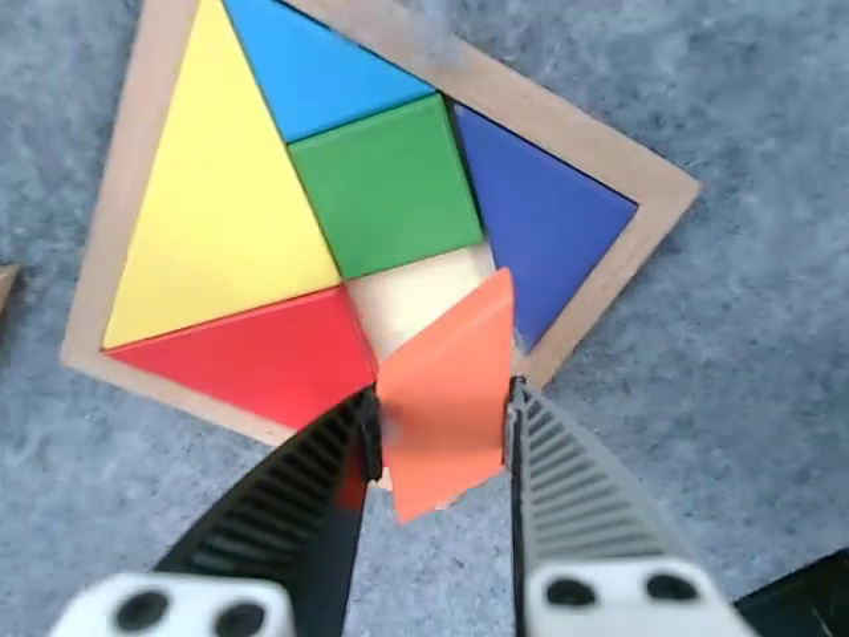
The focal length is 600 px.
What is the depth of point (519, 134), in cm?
12.9
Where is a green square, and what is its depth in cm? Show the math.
Pixel: (381, 175)
Endpoints: (318, 214), (462, 166)
Apparent size = sqrt((462 - 318)**2 + (214 - 166)**2) = 152 px
Physical size ~ 3.4 cm
Distance from the camera = focal length * physical size / apparent size = 600 * 3.4 / 152 = 13.4 cm
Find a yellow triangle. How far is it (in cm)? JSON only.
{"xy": [228, 242], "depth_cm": 14.2}
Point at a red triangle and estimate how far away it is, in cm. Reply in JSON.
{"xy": [287, 358], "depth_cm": 15.9}
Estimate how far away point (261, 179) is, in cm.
13.3
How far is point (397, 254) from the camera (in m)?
0.14
